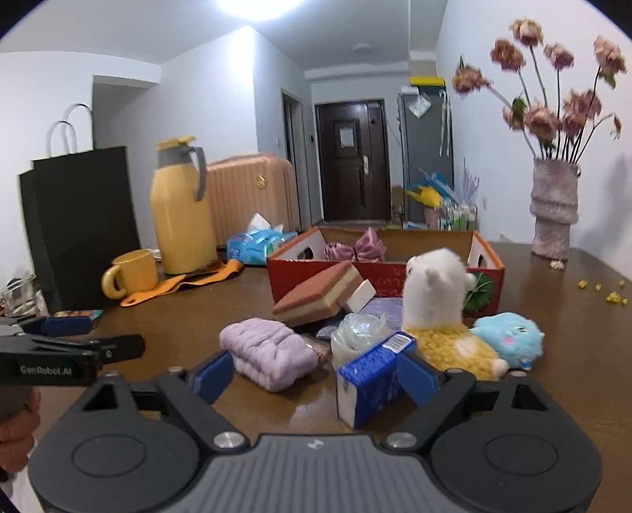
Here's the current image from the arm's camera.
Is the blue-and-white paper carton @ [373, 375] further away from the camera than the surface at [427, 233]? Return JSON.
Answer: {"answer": false}
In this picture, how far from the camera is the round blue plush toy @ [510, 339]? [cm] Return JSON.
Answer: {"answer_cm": 24.3}
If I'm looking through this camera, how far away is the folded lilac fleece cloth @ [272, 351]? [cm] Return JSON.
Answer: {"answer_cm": 26.6}
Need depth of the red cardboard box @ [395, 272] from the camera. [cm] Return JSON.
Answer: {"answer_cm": 36.6}
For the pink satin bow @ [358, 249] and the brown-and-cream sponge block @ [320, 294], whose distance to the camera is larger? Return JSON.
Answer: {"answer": "pink satin bow"}
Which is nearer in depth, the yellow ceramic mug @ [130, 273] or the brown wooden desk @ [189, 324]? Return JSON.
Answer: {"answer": "brown wooden desk"}
